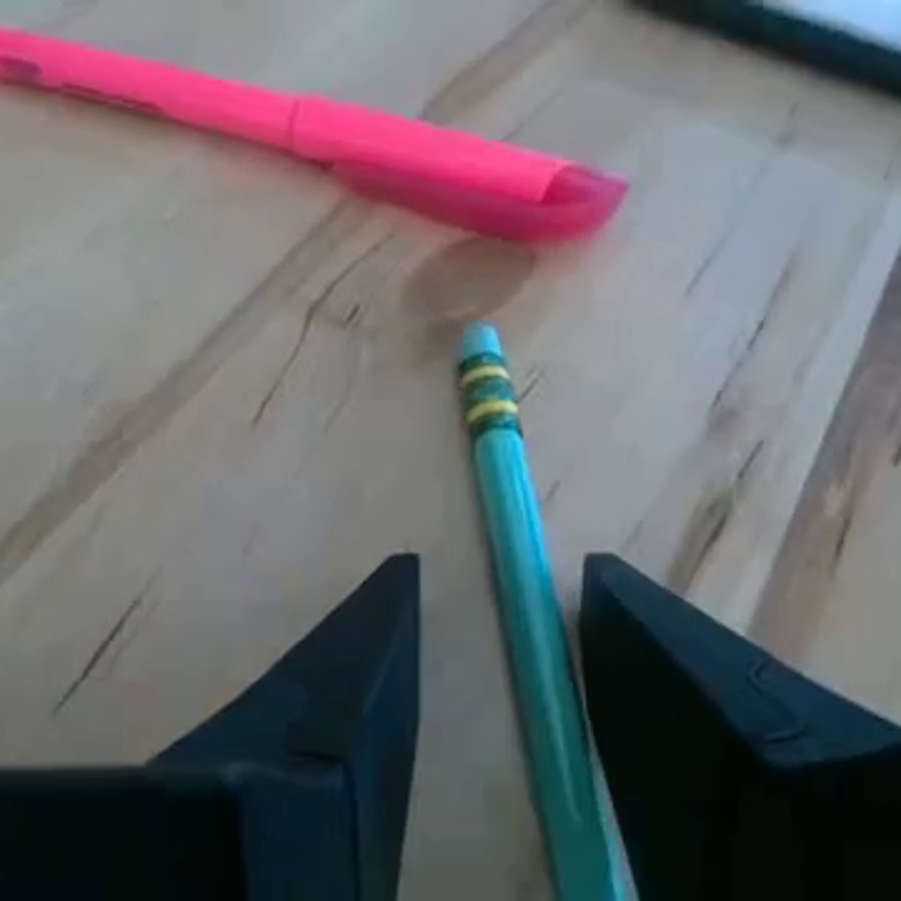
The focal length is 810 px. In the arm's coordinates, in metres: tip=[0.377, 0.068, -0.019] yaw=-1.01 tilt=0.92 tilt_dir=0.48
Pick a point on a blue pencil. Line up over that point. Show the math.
Blue pencil: pixel (529, 604)
Where the gripper would land: (496, 591)
Gap right in the picture ≈ 0.002 m
Gap up in the picture ≈ -0.004 m
Picture right, in the arm's axes = (cos(yaw), sin(yaw)) = (cos(-1.01), sin(-1.01)) = (0.532, -0.847)
Picture up, in the arm's axes = (-sin(yaw), cos(yaw)) = (0.847, 0.532)
Move = gap right × picture right + gap up × picture up = 0.002 × (0.532, -0.847) + (-0.004) × (0.847, 0.532) = (-0.002, -0.004) m
Target = tip + move = (0.377, 0.068) + (-0.002, -0.004) = (0.375, 0.064) m
Distance to move = √((-0.002)² + (-0.004)²) = 0.004 m
Lined up before the move (within 0.02 m)? 0.004 < 0.02, so yes
